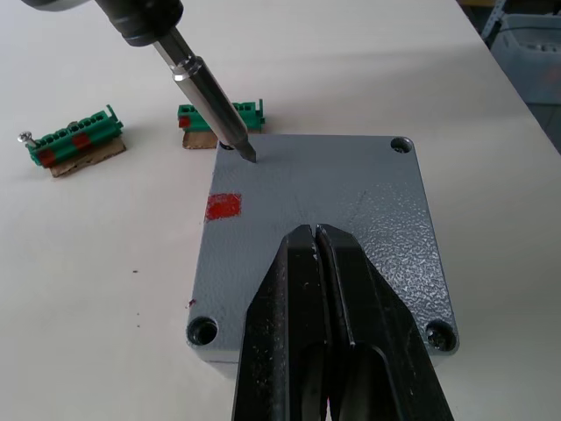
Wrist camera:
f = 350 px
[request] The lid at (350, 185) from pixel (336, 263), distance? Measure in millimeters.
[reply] Roughly 40 mm.
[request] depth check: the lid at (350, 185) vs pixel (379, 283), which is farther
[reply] The lid at (350, 185).
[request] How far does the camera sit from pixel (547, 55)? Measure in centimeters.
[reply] Roughly 103.4 cm.
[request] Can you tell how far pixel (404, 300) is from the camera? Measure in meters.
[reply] Roughly 0.093 m.
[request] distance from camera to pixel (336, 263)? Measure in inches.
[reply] Roughly 3.3 in.
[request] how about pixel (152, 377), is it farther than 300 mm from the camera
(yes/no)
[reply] No.
